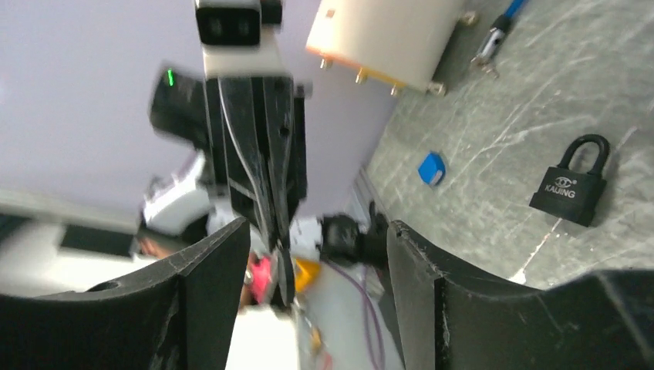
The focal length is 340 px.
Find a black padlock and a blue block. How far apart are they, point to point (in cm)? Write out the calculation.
Black padlock: pixel (566, 196), depth ≈ 32.1 cm
Blue block: pixel (432, 167), depth ≈ 55.6 cm
Difference across the image ≈ 7.2 cm
Depth difference = 55.6 - 32.1 = 23.5 cm
Distance = √(difference across the image² + depth difference²) = √(7.2² + 23.5²) = 24.6 cm
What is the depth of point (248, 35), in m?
0.234
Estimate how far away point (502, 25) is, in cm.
48.0
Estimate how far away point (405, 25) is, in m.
0.520
